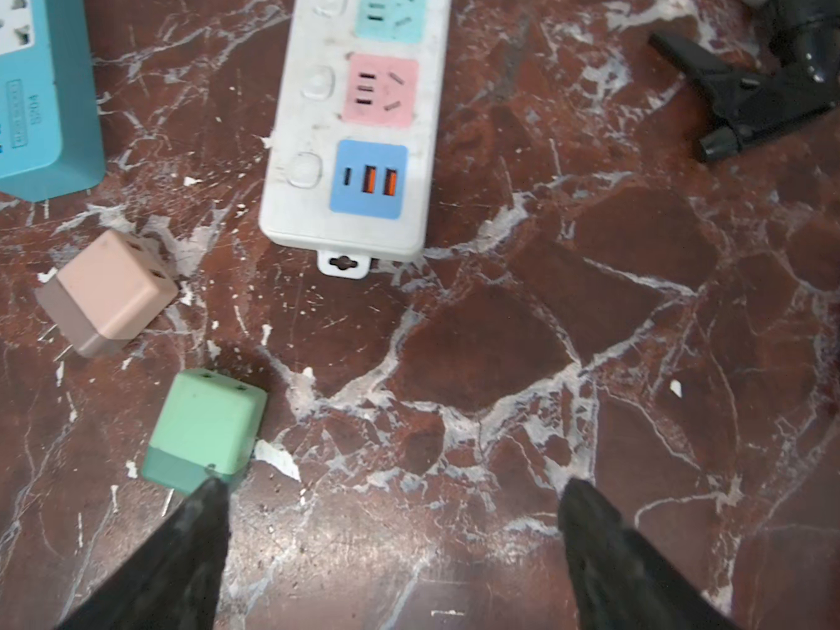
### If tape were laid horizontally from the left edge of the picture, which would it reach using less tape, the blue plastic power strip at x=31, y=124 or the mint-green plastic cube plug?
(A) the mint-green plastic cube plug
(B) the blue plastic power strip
B

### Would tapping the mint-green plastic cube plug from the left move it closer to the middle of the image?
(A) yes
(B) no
A

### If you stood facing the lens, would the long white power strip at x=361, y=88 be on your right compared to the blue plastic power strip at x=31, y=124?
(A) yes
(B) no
B

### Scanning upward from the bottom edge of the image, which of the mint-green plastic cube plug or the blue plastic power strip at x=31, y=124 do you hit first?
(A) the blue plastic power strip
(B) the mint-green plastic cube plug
B

